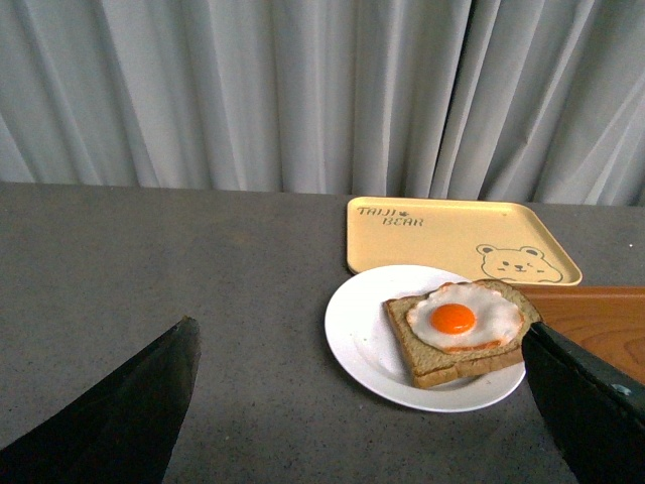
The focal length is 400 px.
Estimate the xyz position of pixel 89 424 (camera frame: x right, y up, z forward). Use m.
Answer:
(-0.038, -0.029, 0.065)

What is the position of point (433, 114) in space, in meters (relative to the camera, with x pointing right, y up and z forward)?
(0.181, 0.216, 0.648)

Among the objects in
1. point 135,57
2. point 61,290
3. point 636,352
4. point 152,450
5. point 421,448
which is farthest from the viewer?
point 135,57

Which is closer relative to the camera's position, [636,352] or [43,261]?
[636,352]

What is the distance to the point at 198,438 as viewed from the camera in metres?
0.330

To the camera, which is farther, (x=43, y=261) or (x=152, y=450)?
(x=43, y=261)

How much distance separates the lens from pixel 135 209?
0.704 m

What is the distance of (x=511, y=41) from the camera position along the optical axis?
56.7 cm

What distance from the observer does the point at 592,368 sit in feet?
0.258

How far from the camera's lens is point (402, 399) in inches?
13.17

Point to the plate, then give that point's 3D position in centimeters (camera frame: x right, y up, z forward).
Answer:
[359,328], at (3.9, -8.4, 42.3)

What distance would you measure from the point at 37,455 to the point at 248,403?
1.053 ft

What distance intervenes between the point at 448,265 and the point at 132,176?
0.603 metres

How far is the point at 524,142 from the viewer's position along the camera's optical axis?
0.665 meters

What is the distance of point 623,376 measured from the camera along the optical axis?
0.077 metres

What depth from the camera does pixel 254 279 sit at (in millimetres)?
523

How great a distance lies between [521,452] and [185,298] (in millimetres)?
381

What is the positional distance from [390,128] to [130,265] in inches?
18.04
